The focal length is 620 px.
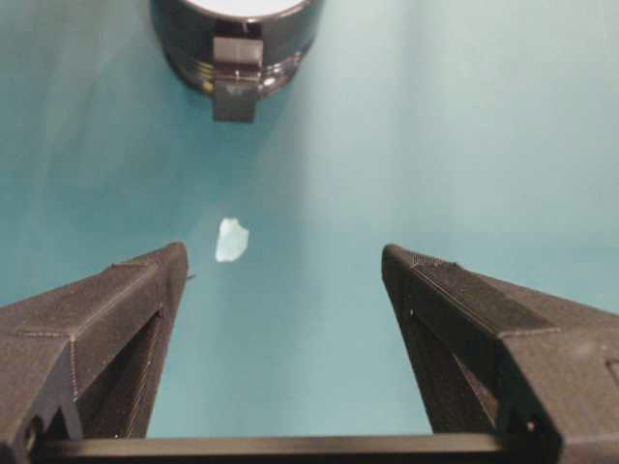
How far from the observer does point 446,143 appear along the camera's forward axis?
28.3cm

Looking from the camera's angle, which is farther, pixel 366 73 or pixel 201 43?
pixel 366 73

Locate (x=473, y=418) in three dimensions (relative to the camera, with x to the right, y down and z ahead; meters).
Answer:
(0.036, 0.039, 0.125)

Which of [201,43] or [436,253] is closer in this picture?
[201,43]

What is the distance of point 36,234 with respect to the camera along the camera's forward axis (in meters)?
0.25

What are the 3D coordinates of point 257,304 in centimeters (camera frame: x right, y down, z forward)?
(-1.7, 3.1, 25.0)

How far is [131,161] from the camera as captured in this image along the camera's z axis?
261 millimetres

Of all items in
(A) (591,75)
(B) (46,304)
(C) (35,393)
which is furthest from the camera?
(A) (591,75)

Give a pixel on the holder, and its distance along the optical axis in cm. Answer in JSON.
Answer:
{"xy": [237, 53], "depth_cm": 20.7}

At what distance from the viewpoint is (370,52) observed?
0.29 m

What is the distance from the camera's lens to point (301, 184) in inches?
10.55

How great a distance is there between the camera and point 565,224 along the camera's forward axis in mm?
279

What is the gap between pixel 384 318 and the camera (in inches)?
10.07

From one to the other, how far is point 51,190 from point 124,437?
16.1 cm

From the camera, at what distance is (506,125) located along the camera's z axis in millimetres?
290

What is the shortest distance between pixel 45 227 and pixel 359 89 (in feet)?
0.49

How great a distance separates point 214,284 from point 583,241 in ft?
0.55

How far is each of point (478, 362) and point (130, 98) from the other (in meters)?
0.21
